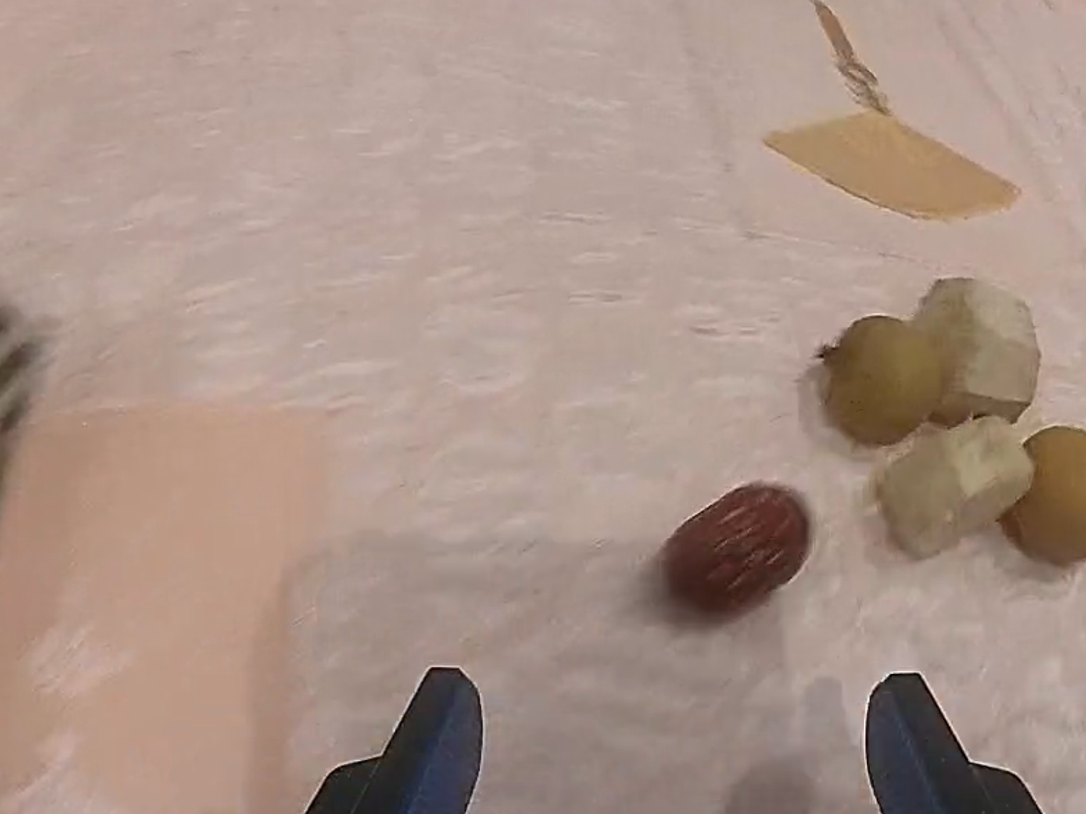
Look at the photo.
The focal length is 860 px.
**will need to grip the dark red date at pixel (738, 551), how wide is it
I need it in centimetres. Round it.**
Just about 2 centimetres.

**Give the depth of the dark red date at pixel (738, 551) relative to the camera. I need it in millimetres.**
Maybe 145 millimetres.

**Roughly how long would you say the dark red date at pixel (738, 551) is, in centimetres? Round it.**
3 centimetres, roughly.

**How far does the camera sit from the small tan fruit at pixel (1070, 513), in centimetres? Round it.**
Estimated at 16 centimetres.

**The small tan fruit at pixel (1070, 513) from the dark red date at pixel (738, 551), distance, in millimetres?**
My estimate is 70 millimetres.

